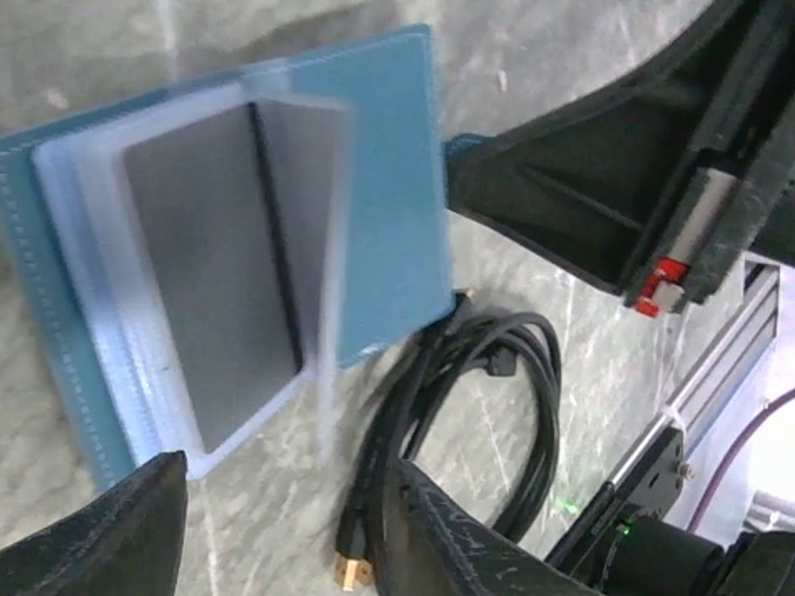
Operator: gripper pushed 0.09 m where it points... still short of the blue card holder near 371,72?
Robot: yes
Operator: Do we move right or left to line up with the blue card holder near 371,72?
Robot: right
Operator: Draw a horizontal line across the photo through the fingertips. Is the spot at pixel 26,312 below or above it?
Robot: above
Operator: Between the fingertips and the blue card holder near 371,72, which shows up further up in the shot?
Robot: the blue card holder near 371,72
